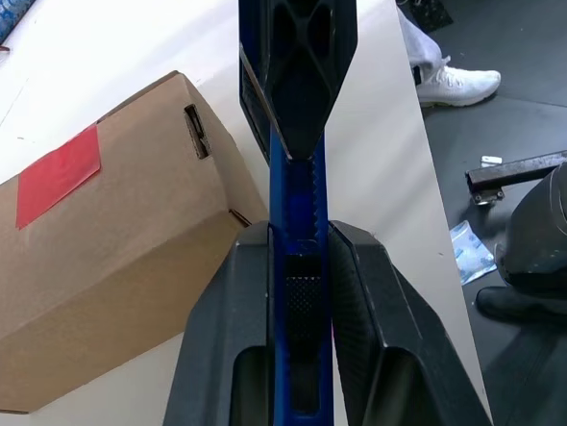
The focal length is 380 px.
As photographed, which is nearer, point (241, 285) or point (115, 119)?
point (241, 285)

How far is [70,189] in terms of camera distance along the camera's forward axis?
0.175 meters

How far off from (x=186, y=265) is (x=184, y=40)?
11.53 inches

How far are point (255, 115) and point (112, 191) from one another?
0.084 metres

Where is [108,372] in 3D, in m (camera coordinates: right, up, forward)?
(-0.089, -0.081, 0.189)

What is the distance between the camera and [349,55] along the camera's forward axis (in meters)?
0.085

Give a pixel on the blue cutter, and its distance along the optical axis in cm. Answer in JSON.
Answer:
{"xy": [299, 194], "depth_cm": 9.3}

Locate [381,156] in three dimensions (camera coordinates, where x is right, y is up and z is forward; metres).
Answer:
(0.050, 0.029, 0.197)

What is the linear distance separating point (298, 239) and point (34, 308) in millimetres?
120

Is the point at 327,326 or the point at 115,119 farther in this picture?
the point at 115,119

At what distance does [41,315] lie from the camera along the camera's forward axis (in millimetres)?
143

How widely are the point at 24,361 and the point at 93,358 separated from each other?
0.092 ft

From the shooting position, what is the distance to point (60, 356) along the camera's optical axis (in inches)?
6.52

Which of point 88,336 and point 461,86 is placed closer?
point 88,336

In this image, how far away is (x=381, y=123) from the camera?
20.9cm

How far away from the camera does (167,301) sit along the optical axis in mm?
160

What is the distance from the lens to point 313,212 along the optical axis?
3.62 inches

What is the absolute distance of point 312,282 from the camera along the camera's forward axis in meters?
0.085
